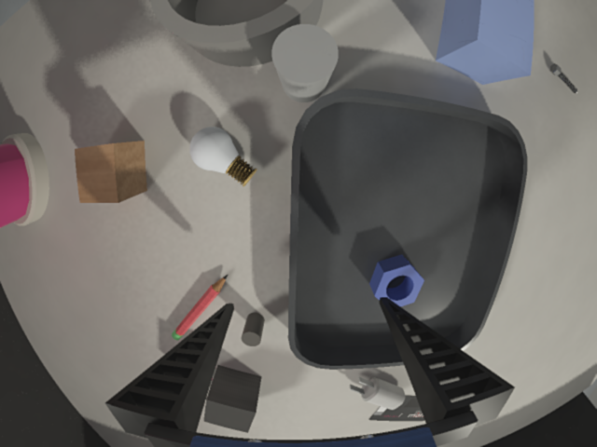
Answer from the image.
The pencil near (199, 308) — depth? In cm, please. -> 20cm.
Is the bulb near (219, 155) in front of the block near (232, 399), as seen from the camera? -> Yes.
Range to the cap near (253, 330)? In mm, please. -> 184mm.
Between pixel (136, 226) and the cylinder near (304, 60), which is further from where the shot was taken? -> Pixel (136, 226).
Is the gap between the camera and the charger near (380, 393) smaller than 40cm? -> Yes.
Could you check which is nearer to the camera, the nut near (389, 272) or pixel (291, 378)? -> The nut near (389, 272).
